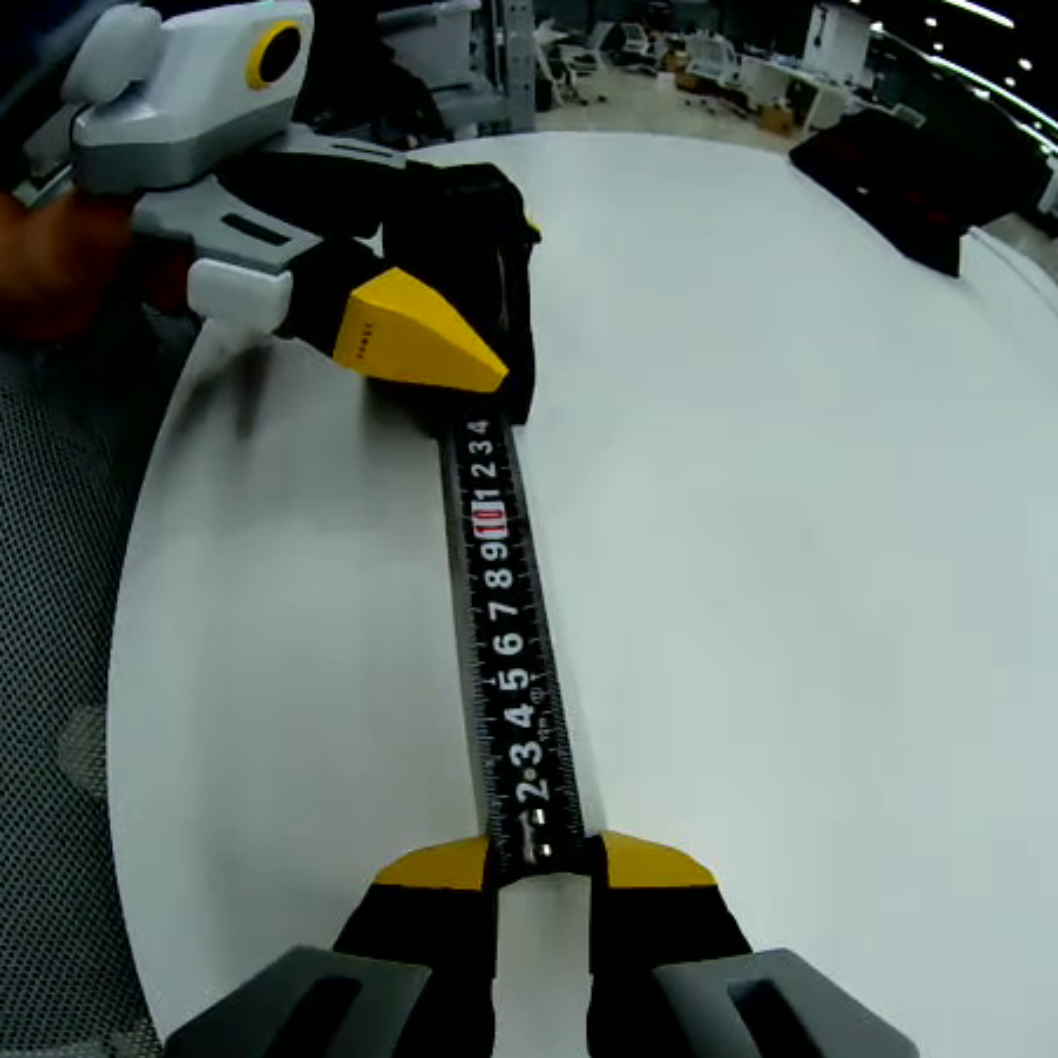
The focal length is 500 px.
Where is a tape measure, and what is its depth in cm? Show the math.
Location: (517, 709)
Endpoints: (463, 651), (548, 637)
Size in pixels = √((548 − 463)² + (651 − 637)²) = 86 px
True size ≈ 2.2 cm
Depth = focal length × true size / size in pixels = 500 × 2.2 / 86 = 12.8 cm
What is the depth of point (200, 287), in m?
0.100
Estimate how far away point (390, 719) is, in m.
0.139
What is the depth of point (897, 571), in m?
0.155
